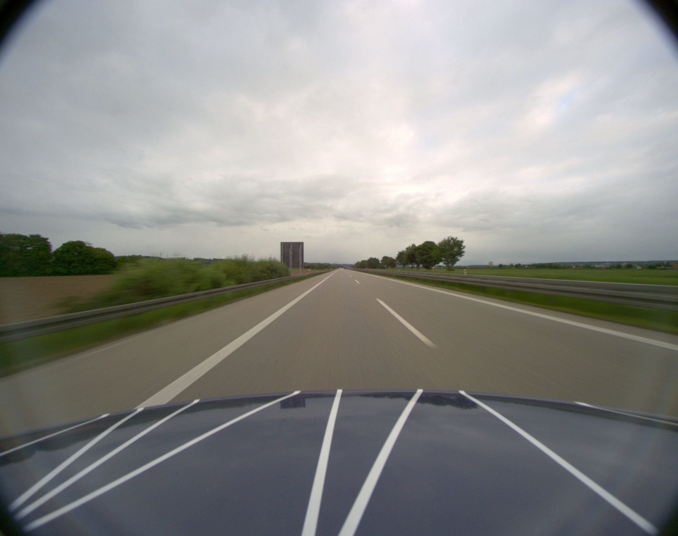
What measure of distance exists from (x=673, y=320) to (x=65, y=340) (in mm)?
14152

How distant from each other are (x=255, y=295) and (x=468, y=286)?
12.7 meters

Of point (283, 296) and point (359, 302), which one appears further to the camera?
point (283, 296)

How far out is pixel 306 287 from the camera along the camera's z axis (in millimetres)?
20110

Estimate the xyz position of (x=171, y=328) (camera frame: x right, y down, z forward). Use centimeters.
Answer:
(-513, 174, 722)

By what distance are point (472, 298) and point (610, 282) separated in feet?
63.4

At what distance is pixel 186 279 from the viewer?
45.8 ft

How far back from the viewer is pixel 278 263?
30.8 m

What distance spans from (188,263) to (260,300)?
228 inches

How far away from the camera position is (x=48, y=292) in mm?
35423

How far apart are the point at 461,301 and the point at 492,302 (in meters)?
1.14

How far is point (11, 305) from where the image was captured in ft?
78.5

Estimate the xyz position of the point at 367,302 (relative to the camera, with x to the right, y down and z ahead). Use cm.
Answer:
(125, 146, 1108)

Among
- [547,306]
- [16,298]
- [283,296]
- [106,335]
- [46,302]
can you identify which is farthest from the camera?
[16,298]

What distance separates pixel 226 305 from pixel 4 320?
2002cm

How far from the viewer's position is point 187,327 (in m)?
7.27

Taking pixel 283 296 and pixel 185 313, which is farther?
pixel 283 296

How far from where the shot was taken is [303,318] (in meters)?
7.89

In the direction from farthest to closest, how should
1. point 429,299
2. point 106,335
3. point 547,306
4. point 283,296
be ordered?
1. point 283,296
2. point 429,299
3. point 547,306
4. point 106,335

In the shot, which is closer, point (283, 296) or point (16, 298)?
point (283, 296)

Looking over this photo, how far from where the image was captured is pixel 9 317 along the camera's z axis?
18.2 meters

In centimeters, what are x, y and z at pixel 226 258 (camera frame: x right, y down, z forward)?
(-1097, -115, 2300)

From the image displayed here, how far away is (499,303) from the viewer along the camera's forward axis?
9517 mm
